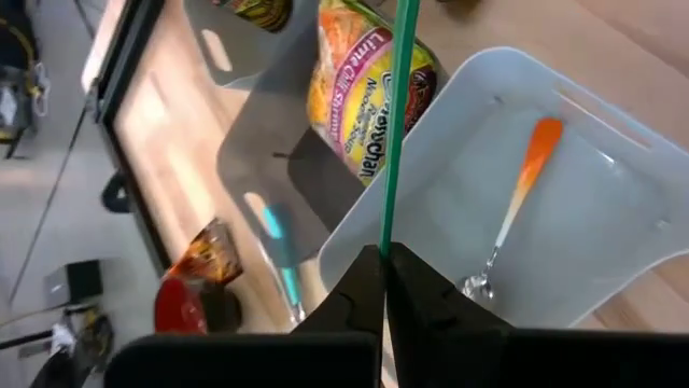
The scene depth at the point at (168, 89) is 52.8 cm.
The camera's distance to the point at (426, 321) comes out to 6.2 cm.
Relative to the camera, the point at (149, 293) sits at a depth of 244.2 cm.
